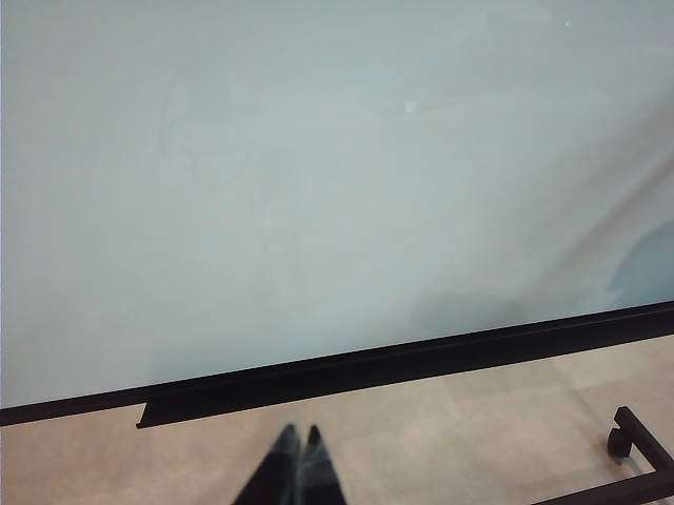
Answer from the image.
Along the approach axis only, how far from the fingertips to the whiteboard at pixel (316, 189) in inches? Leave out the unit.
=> 8.6
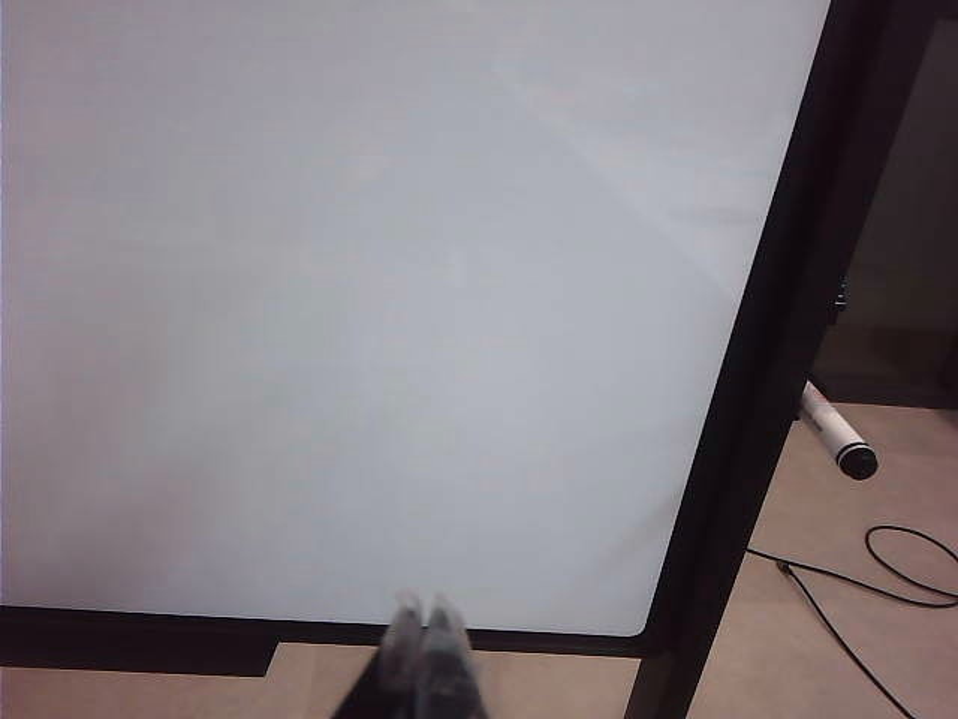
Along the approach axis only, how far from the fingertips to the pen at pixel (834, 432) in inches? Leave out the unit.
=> 7.3
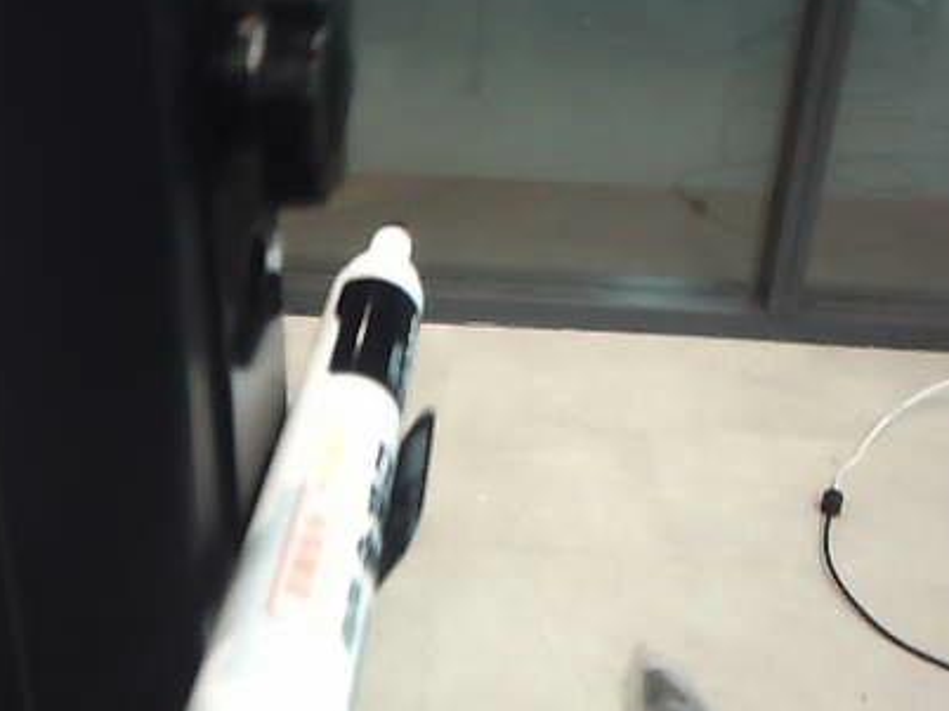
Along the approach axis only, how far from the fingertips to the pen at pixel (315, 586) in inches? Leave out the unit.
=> 0.7
